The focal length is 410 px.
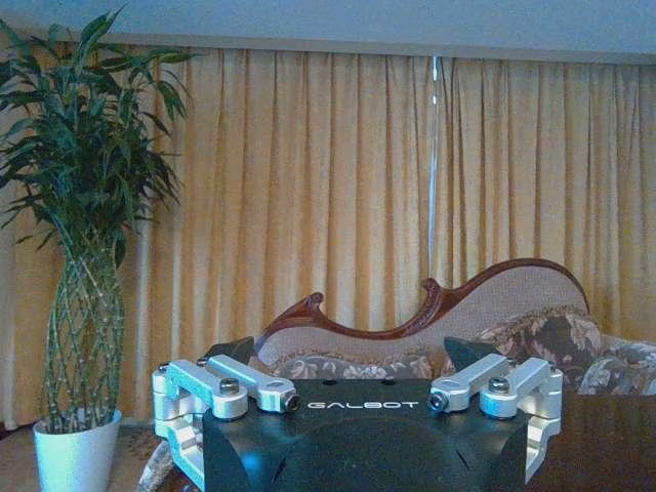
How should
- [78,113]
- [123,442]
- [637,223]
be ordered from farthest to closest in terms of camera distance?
[637,223] > [123,442] > [78,113]

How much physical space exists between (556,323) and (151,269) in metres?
2.150

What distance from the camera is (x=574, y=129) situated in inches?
101.18

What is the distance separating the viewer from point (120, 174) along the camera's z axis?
1.710m

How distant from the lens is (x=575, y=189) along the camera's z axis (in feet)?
8.403

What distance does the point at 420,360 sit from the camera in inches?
68.32

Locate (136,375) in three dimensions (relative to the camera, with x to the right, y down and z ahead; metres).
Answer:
(-1.137, 0.735, 2.366)

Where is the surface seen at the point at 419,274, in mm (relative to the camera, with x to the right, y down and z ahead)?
(546, 140, 2449)

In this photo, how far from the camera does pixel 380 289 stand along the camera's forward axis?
2483mm

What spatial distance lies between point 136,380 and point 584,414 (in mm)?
2356

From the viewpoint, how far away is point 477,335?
71.11 inches

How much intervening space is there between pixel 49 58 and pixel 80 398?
1.840 meters

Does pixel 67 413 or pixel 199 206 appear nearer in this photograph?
pixel 67 413

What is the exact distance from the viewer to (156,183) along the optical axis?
2006 millimetres

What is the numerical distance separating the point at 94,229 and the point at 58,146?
35.8cm

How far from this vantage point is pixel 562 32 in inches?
82.64

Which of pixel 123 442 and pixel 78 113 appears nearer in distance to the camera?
pixel 78 113

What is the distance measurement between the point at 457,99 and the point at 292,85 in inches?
40.94

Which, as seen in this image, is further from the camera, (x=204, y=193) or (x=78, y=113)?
(x=204, y=193)

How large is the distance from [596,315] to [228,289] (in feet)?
7.639

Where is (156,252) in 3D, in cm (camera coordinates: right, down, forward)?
(-103.7, 0.9, 240.8)

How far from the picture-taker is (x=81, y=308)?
5.650 feet

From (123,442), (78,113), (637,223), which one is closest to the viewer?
(78,113)
